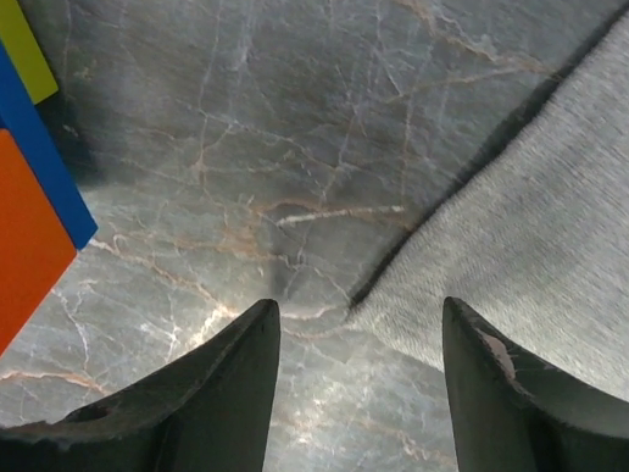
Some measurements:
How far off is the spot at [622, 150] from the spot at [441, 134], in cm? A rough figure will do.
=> Roughly 4 cm
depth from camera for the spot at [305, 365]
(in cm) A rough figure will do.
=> Roughly 17 cm
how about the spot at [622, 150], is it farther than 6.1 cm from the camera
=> Yes
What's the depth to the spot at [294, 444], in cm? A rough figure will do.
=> Roughly 20 cm
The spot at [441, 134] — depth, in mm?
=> Roughly 120 mm
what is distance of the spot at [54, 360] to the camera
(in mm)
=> Roughly 182 mm
